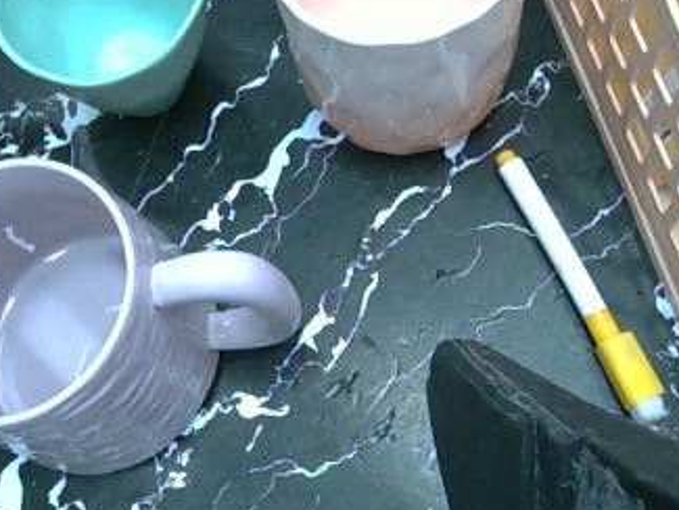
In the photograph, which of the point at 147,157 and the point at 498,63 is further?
the point at 147,157

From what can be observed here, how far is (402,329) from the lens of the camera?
32.1 cm

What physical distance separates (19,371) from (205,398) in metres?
0.079

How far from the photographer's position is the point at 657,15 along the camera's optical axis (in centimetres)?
26.4

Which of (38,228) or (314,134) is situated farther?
(314,134)

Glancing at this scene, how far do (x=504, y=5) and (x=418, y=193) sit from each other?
0.301 ft

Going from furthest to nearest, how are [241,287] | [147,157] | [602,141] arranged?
[147,157], [602,141], [241,287]

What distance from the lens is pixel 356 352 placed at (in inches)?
12.59

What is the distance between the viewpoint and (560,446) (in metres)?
0.099

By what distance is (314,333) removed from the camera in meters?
0.324

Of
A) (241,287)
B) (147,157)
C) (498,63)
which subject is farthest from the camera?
(147,157)

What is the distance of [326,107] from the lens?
32.6 centimetres

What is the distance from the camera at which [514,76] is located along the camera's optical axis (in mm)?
353

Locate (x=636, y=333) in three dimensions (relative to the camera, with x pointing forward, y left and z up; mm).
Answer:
(311, -106, -28)

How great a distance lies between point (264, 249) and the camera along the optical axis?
33.9cm

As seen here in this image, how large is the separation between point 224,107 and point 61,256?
0.319ft

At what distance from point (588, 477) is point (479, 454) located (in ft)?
0.114

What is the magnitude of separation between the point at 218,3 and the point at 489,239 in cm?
17.1

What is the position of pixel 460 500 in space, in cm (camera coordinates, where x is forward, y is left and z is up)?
(13.5, -1.9, -4.0)

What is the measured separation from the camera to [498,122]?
346 millimetres

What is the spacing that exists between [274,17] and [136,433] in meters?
0.200

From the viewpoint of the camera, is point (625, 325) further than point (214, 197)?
No

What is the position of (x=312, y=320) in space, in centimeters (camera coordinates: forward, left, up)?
(32.6, 1.1, -2.6)
